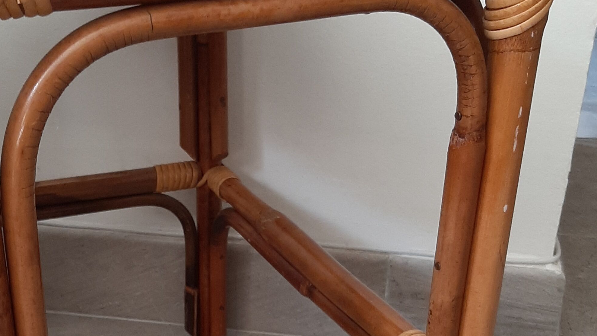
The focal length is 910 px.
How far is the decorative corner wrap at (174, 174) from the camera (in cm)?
90.7
